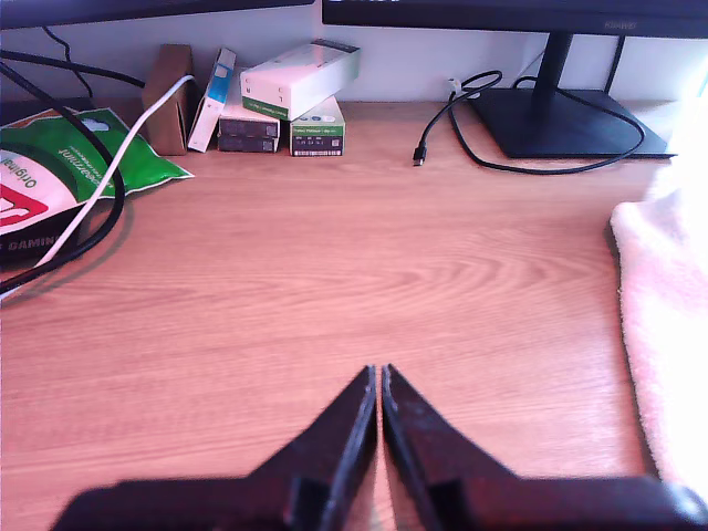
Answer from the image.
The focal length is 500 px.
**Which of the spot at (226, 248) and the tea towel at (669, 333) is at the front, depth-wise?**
the tea towel at (669, 333)

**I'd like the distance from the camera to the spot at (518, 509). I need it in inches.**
about 2.1 inches

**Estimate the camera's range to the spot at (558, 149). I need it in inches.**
about 19.9 inches

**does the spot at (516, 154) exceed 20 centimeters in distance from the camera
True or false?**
true

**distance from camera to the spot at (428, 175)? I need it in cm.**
about 46.5 centimeters

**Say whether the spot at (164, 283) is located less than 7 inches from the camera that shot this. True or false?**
false

